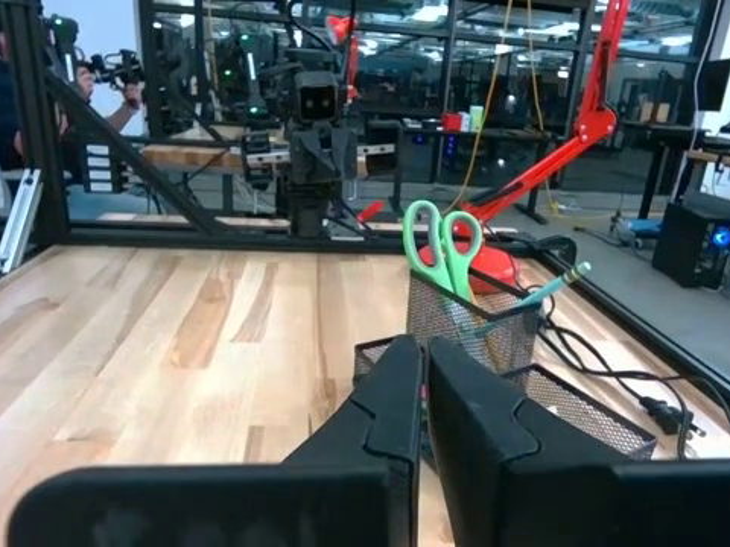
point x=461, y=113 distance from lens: 4.10 m.
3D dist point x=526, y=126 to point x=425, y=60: 1.05 m.
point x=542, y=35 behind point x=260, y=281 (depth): 3.34 m.
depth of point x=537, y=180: 0.68 m.
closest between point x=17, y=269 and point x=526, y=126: Point x=17, y=269.
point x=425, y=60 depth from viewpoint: 3.99 m.
